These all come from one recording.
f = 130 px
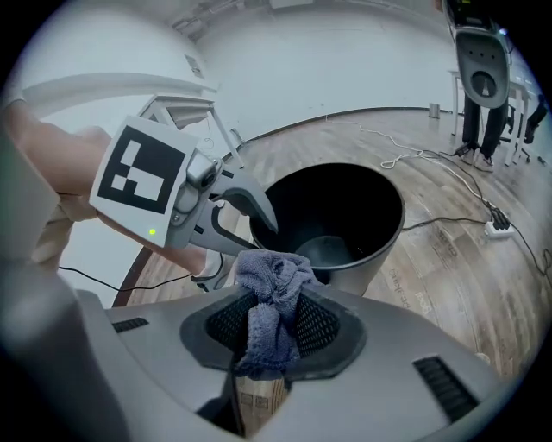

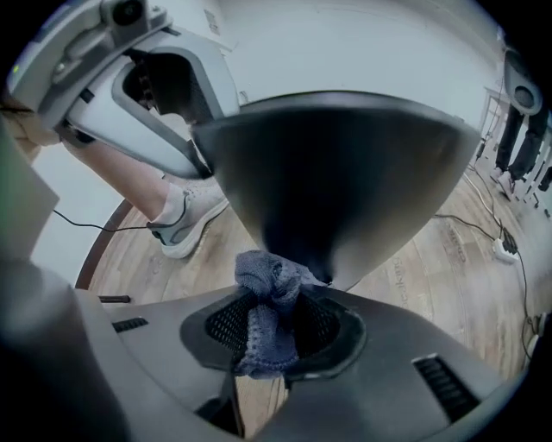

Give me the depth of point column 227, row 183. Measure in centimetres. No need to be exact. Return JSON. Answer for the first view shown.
{"result_cm": 14}
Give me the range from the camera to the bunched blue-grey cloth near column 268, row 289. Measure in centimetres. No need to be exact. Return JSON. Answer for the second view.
{"result_cm": 8}
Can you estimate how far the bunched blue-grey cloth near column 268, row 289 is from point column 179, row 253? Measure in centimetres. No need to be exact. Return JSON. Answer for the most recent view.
{"result_cm": 30}
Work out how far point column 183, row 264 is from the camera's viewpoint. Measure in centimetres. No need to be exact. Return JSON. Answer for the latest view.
{"result_cm": 30}
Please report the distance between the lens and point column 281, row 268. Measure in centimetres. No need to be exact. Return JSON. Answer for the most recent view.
{"result_cm": 8}
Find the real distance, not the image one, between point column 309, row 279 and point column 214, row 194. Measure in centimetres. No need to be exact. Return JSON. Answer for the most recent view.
{"result_cm": 36}
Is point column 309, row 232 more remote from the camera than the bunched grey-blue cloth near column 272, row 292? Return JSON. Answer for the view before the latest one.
{"result": true}
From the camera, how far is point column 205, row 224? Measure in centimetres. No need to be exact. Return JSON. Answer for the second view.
{"result_cm": 37}
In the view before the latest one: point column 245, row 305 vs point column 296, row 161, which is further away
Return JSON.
{"result": "point column 296, row 161"}
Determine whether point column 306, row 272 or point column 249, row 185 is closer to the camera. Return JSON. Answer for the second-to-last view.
{"result": "point column 306, row 272"}
